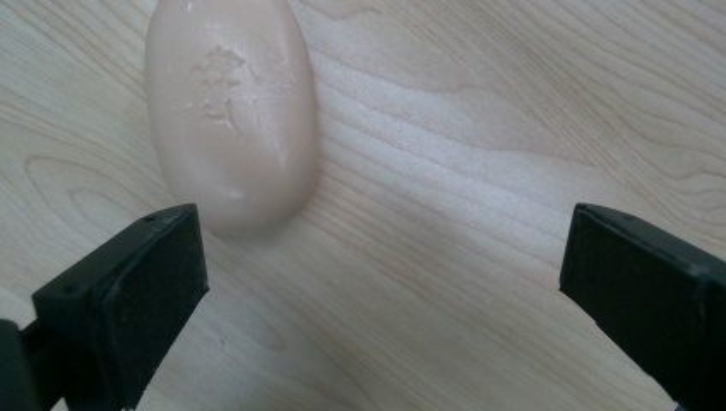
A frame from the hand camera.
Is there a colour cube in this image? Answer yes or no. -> No.
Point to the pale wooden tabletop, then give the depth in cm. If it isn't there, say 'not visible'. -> (478, 154), 14.8 cm
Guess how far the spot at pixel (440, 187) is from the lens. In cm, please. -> 14.8 cm.
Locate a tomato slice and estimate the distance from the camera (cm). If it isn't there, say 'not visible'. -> not visible
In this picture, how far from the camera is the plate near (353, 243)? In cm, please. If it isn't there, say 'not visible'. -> not visible
